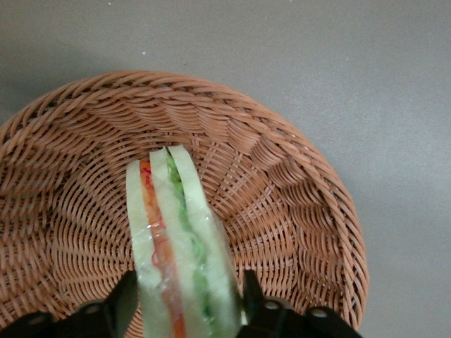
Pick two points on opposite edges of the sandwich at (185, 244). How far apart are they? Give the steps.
True size ≈ 5.2 cm
Edge pixels: (133, 252), (225, 238)
Apparent size = √((225 − 133)² + (252 − 238)²) = 93 px
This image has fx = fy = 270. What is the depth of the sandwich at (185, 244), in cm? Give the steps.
Depth = focal length × true size ÷ apparent size = 270 × 5.2 ÷ 93 = 15.1 cm
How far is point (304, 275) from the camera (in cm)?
22.2
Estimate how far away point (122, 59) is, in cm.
21.3
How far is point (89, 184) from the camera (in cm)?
22.6
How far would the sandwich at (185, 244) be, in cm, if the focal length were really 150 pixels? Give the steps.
Depth = focal length × true size ÷ apparent size = 150 × 5.2 ÷ 93 = 8.4 cm
